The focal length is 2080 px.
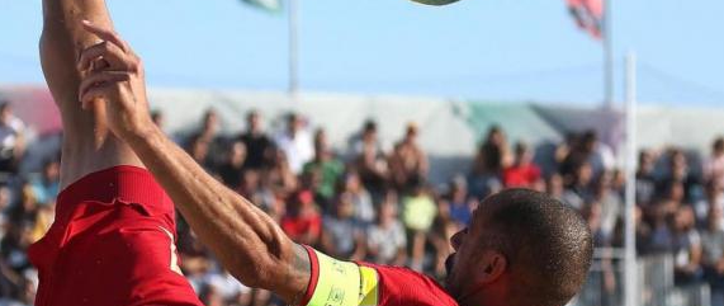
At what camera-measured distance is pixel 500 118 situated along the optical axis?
22.8 metres

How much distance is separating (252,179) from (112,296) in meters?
13.9

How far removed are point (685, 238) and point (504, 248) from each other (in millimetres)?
15590

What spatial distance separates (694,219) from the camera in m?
20.9

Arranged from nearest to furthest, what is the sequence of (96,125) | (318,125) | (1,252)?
(96,125) < (1,252) < (318,125)

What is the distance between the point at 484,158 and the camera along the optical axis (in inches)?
843

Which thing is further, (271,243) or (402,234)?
(402,234)

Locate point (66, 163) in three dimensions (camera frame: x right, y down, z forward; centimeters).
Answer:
(-85, 3, 595)

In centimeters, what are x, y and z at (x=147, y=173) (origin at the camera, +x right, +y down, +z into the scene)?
(-61, 6, 589)

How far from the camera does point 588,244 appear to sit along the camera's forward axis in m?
5.36

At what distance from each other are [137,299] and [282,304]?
39.7 ft

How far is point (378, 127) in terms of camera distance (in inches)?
880

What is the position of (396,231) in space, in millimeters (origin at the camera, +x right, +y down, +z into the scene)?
(318, 734, 19483)

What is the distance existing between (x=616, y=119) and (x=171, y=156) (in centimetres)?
1833

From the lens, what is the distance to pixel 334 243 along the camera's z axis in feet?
62.9

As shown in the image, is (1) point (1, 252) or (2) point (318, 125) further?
(2) point (318, 125)

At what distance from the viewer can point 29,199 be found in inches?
731

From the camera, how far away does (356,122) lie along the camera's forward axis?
22142 mm

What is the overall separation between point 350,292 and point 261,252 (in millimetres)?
279

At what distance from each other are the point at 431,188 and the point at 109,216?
14990 mm

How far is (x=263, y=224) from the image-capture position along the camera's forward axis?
475 cm

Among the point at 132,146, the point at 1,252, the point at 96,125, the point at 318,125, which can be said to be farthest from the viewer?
the point at 318,125

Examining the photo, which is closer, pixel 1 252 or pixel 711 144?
pixel 1 252
